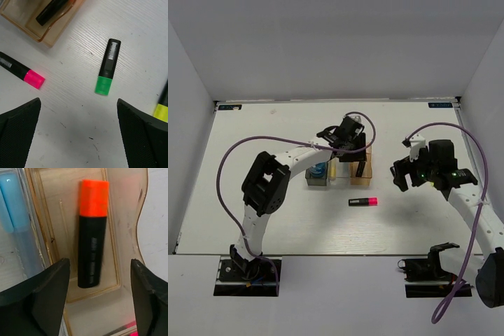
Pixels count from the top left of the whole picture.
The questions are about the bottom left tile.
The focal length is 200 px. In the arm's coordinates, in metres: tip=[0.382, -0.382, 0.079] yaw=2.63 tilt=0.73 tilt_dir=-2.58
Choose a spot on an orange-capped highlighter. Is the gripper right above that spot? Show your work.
Orange-capped highlighter: pixel (91, 234)
Where the gripper would land: (84, 249)
Gap right in the picture ~ 0.006 m
Gap up in the picture ~ 0.015 m
Picture right, in the arm's axes = (cos(yaw), sin(yaw)) = (cos(2.63), sin(2.63)) = (-0.872, 0.490)
Picture up, in the arm's axes = (-sin(yaw), cos(yaw)) = (-0.490, -0.872)
Move = gap right * picture right + gap up * picture up = 0.006 * (-0.872, 0.490) + 0.015 * (-0.490, -0.872) = (-0.013, -0.010) m
New position = tip + move = (0.382, -0.382) + (-0.013, -0.010) = (0.369, -0.392) m
Length of the move = sqrt((-0.013)**2 + (-0.010)**2) = 0.016 m
Lined up (within 0.02 m)? 0.016 < 0.02, so yes
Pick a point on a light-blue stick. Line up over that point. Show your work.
Light-blue stick: pixel (8, 201)
Where the gripper would land: (84, 249)
Gap right in the picture ~ -0.059 m
Gap up in the picture ~ 0.045 m
Picture right, in the arm's axes = (cos(yaw), sin(yaw)) = (cos(2.63), sin(2.63)) = (-0.872, 0.490)
Picture up, in the arm's axes = (-sin(yaw), cos(yaw)) = (-0.490, -0.872)
Move = gap right * picture right + gap up * picture up = -0.059 * (-0.872, 0.490) + 0.045 * (-0.490, -0.872) = (0.029, -0.068) m
New position = tip + move = (0.382, -0.382) + (0.029, -0.068) = (0.411, -0.450) m
Length of the move = sqrt(0.029**2 + (-0.068)**2) = 0.074 m
Already lined up (within 0.02 m)? 0.074 >= 0.02, so no
